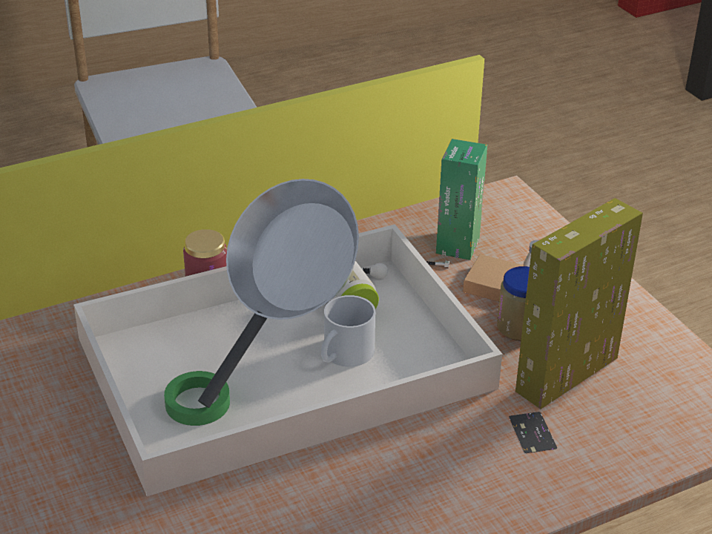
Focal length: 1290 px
Compute the depth of the pan at <287, 259> in camera coordinates.
about 2.12m
how far away is the card at <532, 432> from the box at <486, 277>
about 0.38m
Could you estimate how far the box at <486, 277> is from the camera?
about 2.32m
Find the distance between the card at <532, 432> and the camera.
about 2.03m
which is deeper the point at <270, 532> or the point at <442, 195>
the point at <442, 195>
Find the distance between the point at <369, 96> and the camera.
about 2.57m
depth of the point at <385, 380>
about 2.13m
distance camera the point at <589, 225>
about 1.97m
